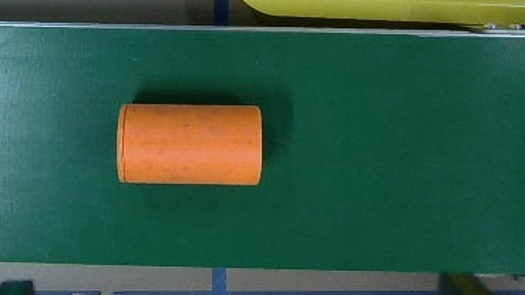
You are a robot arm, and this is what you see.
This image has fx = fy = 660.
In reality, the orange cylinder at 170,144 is 4.3 cm wide.
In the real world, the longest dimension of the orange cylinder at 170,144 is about 8.0 cm.
